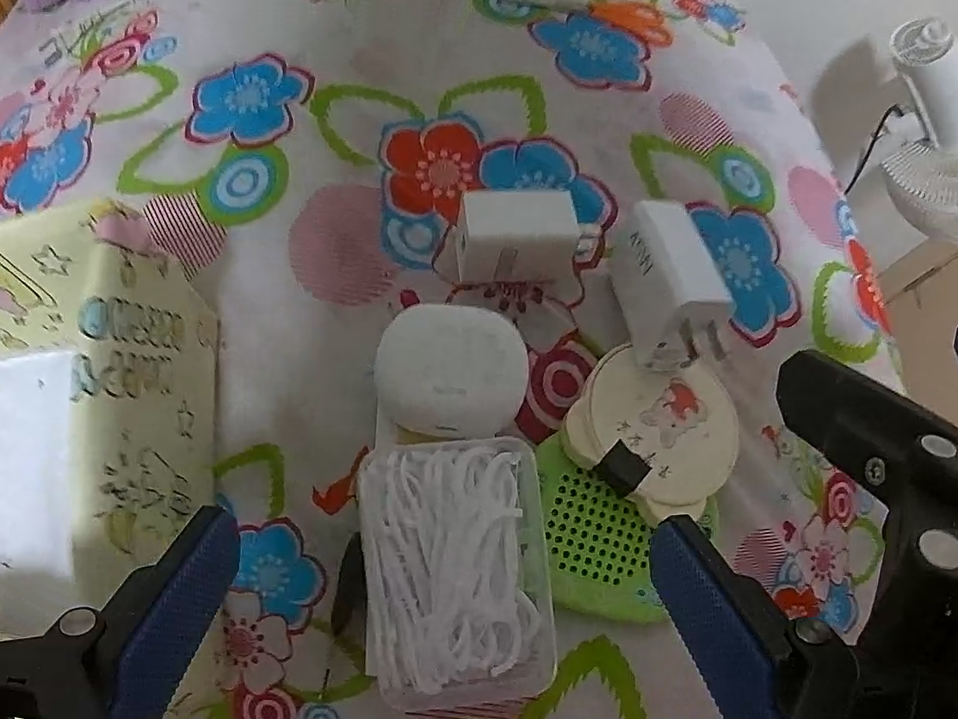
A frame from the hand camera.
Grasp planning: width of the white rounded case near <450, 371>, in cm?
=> 5.3
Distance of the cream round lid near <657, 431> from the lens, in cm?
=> 19.9
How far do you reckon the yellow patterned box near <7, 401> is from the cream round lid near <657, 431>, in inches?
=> 11.7
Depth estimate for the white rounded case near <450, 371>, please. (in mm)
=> 177
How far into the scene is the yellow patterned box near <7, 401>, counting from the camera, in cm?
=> 19.2
